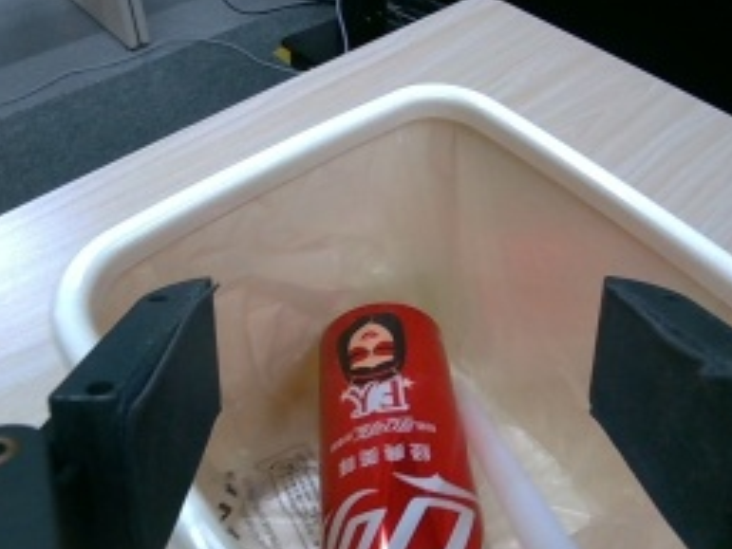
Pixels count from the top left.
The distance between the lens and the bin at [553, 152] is 19.9 cm.
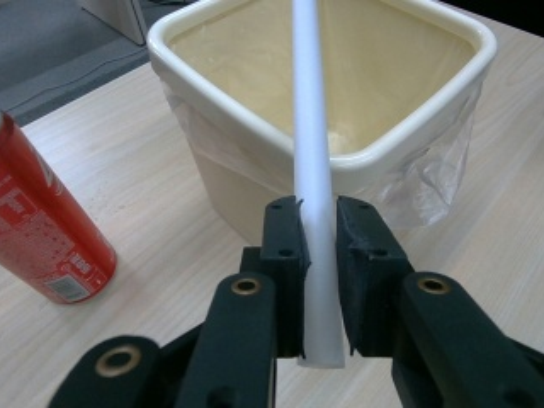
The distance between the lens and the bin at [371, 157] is 15.5 cm.
